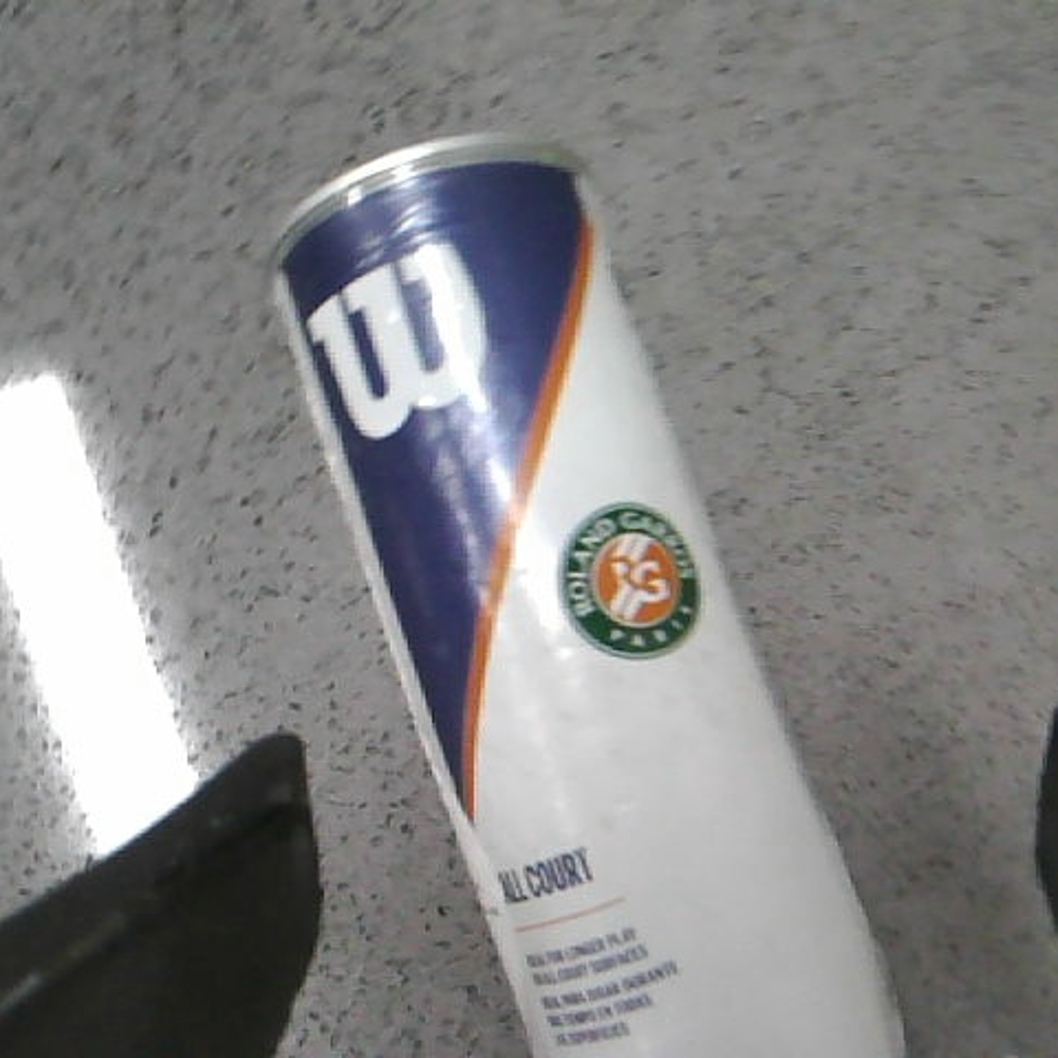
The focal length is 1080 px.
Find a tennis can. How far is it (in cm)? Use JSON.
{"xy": [653, 854], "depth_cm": 19.1}
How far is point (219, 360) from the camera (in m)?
0.26
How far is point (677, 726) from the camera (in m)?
0.20
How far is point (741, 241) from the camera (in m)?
0.31
